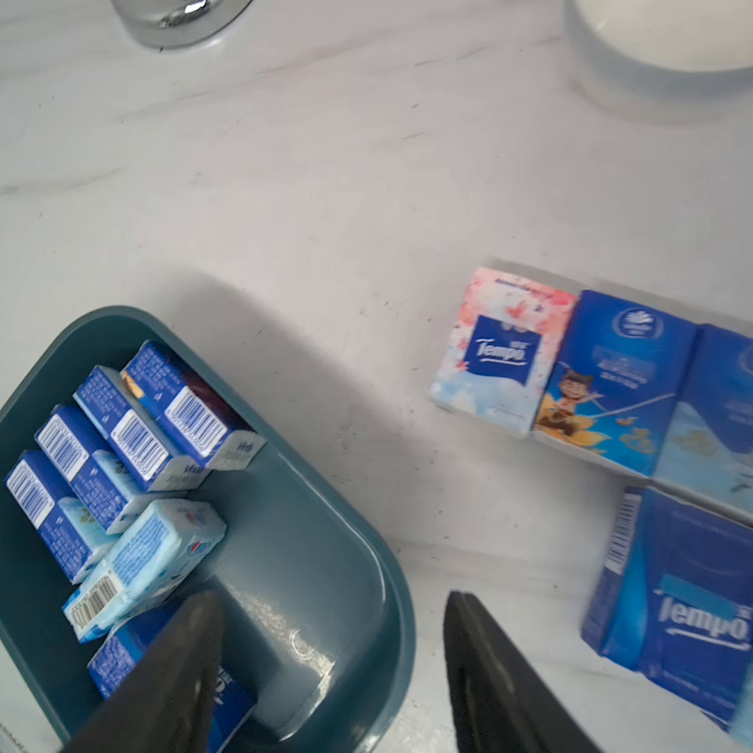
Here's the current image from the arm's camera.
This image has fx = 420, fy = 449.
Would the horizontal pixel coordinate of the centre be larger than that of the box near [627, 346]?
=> no
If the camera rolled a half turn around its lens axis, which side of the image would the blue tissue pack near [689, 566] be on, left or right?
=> left
